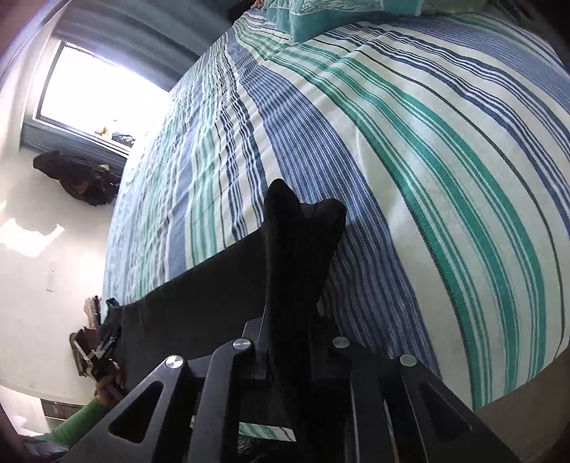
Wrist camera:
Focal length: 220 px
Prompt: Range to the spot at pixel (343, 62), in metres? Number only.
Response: 0.153

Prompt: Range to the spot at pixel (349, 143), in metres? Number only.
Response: 0.130

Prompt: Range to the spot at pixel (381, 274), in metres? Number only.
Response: 0.099

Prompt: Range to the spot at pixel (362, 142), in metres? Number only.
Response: 0.123

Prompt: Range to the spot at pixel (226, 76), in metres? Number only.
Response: 0.422

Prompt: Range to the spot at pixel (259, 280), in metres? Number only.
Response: 0.137

